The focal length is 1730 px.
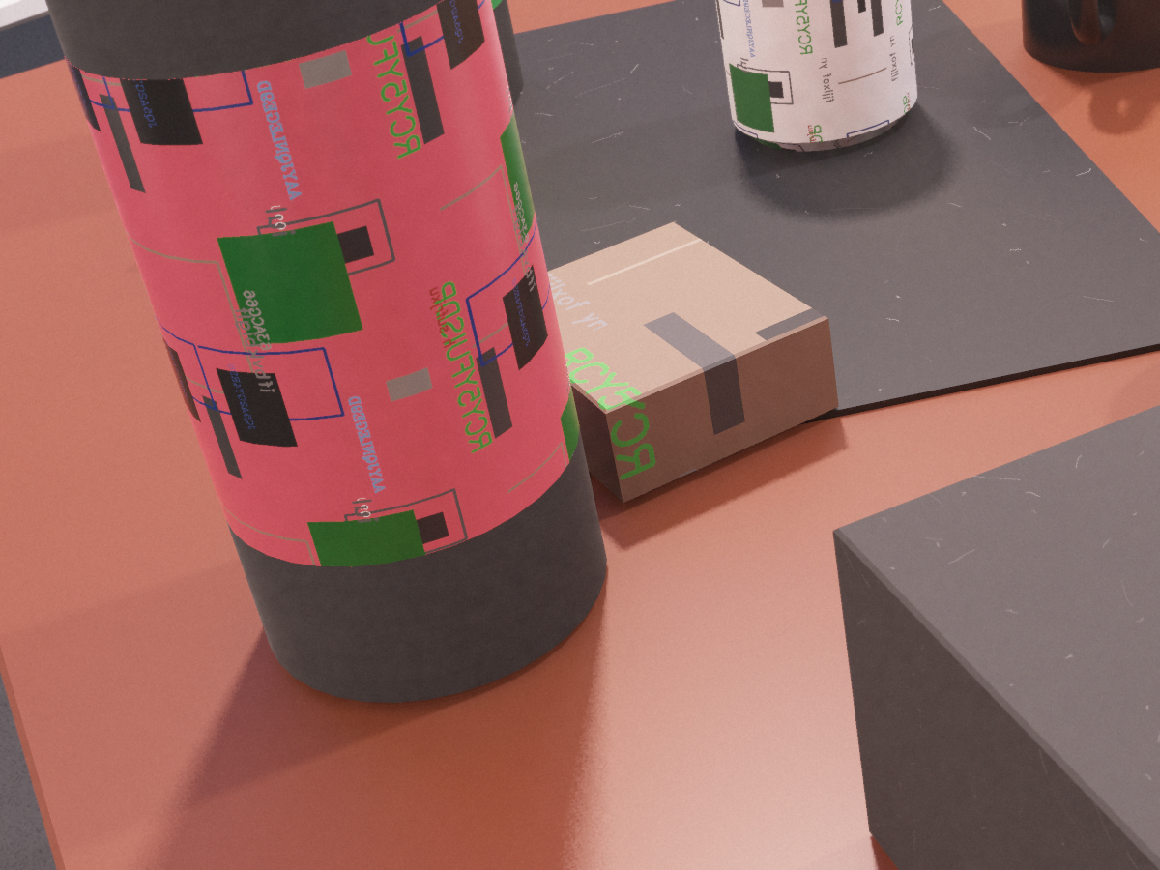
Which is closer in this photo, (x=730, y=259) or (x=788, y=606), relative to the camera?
(x=788, y=606)

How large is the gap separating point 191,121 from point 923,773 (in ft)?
0.59

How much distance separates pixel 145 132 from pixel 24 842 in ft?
3.80

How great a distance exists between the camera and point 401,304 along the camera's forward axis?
1.156 ft

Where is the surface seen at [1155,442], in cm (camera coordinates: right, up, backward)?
(10.3, -0.1, -31.1)

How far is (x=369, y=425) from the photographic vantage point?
36.4 centimetres

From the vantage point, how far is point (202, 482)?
1.667ft

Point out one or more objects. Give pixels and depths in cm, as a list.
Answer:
- box (683,358): 45.6 cm

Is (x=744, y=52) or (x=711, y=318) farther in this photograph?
(x=744, y=52)

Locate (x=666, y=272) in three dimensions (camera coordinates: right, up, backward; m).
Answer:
(0.025, 0.047, -0.500)

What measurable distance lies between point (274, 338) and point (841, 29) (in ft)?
1.01

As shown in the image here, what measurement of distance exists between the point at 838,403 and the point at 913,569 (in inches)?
7.47

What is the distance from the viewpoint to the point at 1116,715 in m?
0.26

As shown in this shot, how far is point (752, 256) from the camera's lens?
563 millimetres

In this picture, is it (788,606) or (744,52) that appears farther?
(744,52)

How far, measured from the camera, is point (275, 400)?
36.2 centimetres

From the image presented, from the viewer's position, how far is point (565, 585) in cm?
40.9

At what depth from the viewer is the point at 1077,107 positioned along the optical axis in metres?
0.62
